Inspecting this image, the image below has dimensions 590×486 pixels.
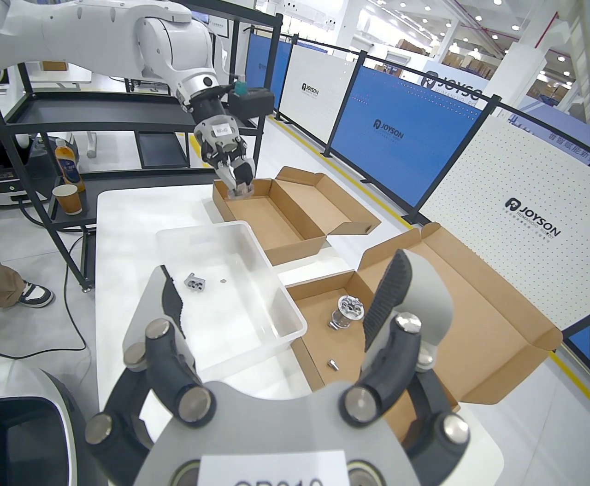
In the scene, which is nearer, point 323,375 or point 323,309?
point 323,375

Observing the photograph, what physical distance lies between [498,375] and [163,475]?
526 mm

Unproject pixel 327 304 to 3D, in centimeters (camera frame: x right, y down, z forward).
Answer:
(8.3, 15.1, 50.8)

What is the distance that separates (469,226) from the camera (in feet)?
5.460

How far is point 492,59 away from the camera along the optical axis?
3464 mm

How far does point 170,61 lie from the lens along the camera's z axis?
1.056 feet

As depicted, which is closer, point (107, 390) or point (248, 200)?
point (107, 390)

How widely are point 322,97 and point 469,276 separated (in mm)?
2814

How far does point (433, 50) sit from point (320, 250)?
5776 mm

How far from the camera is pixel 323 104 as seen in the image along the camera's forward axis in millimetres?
2631

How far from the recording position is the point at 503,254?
1.505m

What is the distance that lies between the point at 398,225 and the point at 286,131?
2.122m

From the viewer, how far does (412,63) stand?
4063 mm

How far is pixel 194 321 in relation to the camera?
0.412m

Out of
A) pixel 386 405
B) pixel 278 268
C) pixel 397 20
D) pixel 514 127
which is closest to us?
pixel 386 405

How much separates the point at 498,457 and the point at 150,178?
141.9 centimetres

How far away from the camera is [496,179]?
1480 millimetres

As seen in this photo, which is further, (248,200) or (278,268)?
(248,200)

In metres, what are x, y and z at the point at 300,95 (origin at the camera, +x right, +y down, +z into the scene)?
(0.125, -1.963, 2.925)

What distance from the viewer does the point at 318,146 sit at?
9.714 ft

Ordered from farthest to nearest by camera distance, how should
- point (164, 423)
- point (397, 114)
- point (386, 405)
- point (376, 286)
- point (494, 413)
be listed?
point (397, 114) > point (494, 413) > point (376, 286) > point (164, 423) > point (386, 405)

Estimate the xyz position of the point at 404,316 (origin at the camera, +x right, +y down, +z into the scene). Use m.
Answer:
(0.040, 0.028, 0.078)

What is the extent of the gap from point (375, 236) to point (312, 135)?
1.836 m
